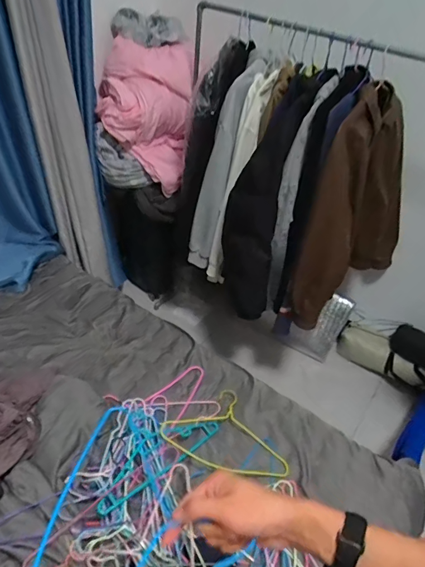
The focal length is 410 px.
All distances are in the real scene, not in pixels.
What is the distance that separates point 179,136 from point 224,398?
114.6 cm

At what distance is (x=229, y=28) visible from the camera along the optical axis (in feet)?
4.868

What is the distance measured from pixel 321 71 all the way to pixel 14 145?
1.136m

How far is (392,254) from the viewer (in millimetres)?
1840

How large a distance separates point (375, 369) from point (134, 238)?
1355 mm

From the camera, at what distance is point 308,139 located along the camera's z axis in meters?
1.234

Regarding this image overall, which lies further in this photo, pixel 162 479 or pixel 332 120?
pixel 332 120

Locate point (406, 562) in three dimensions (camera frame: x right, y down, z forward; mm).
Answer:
(188, 271, 397)

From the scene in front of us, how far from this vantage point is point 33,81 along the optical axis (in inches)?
56.85

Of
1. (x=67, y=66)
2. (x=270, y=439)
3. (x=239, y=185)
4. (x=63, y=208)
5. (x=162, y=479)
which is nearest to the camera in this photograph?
(x=162, y=479)

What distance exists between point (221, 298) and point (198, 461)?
94.2cm

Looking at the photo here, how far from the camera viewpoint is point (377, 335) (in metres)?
1.940

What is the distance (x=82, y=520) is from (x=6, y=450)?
25.7 cm

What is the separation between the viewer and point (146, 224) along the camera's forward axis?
2.003 meters

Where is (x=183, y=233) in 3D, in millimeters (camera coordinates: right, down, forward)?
(-126, -220, 1802)

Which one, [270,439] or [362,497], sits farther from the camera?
[270,439]

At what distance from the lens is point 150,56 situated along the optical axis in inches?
67.53

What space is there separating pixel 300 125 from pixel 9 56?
3.245 ft

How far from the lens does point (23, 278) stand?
1535 millimetres

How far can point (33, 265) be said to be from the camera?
5.168 feet

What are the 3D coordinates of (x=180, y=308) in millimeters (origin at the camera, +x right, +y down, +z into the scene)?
(-168, 135, 2182)

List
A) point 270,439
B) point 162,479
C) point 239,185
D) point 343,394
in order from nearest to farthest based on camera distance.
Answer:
1. point 162,479
2. point 270,439
3. point 239,185
4. point 343,394

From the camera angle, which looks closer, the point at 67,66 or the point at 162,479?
the point at 162,479
